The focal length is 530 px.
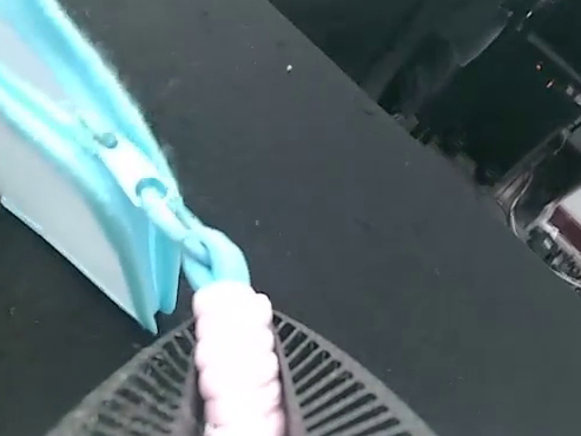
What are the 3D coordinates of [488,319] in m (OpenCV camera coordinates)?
(0.145, 0.075, 0.394)

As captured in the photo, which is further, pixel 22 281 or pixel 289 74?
pixel 289 74

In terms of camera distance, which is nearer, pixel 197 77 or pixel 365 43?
pixel 197 77

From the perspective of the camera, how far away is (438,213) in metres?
0.432

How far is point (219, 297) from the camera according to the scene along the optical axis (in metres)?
0.113

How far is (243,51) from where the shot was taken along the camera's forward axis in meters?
0.448

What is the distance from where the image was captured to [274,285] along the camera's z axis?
346mm

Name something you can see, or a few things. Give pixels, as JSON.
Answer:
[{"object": "zip slider", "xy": [136, 171]}]

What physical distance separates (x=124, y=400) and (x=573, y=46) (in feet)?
4.537

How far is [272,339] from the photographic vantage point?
11.1cm

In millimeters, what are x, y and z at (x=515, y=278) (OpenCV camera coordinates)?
(177, 48, 425)

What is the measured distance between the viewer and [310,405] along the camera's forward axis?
0.305ft

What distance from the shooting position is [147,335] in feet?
0.977

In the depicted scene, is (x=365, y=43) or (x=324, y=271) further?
(x=365, y=43)

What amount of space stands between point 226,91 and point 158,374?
13.59 inches

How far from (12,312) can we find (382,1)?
0.638m

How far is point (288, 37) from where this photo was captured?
0.477 metres

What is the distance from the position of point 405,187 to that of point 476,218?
2.61 inches
